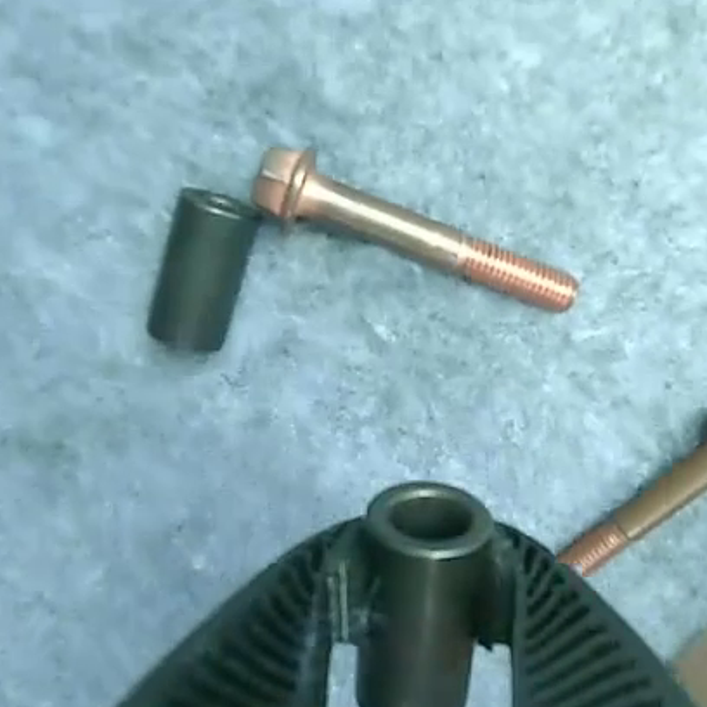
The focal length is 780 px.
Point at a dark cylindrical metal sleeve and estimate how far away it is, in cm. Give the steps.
Position in the image: (415, 690)
Edges: (371, 606), (475, 611)
Size in pixels = √((475 - 371)² + (611 - 606)²) = 104 px
True size ≈ 1.5 cm
Distance from the camera = focal length × true size / size in pixels = 780 × 1.5 / 104 = 11.2 cm
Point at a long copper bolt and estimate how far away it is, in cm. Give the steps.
Position in the image: (291, 189)
Edges: (260, 168), (559, 311)
Size in pixels = √((559 - 260)² + (311 - 168)²) = 331 px
True size ≈ 7.4 cm
Distance from the camera = focal length × true size / size in pixels = 780 × 7.4 / 331 = 17.4 cm
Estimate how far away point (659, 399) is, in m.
0.20
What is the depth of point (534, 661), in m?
0.10
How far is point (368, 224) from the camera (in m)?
0.17
